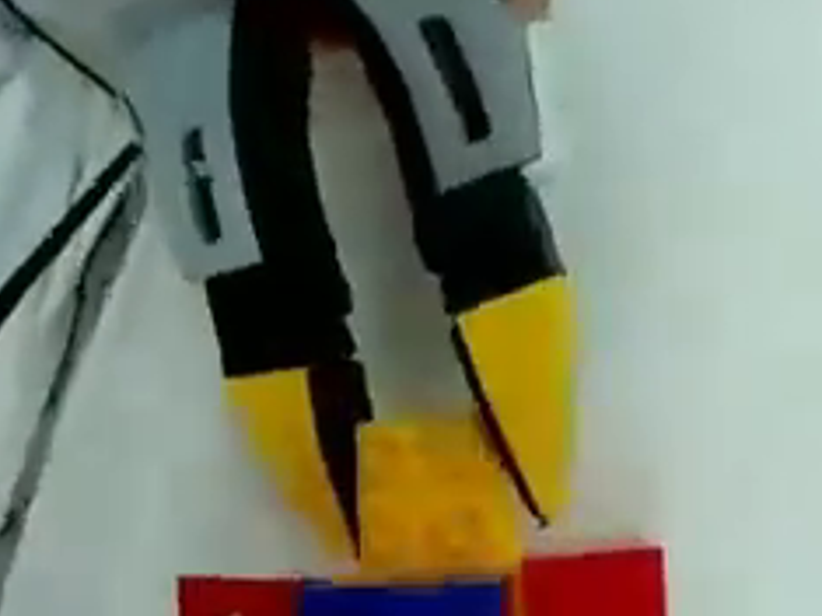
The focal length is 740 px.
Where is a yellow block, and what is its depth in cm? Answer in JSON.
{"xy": [438, 512], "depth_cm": 14.6}
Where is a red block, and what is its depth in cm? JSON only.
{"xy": [603, 600], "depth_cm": 14.1}
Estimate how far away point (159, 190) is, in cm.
16.1
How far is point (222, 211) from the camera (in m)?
0.155
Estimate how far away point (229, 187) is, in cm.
15.4
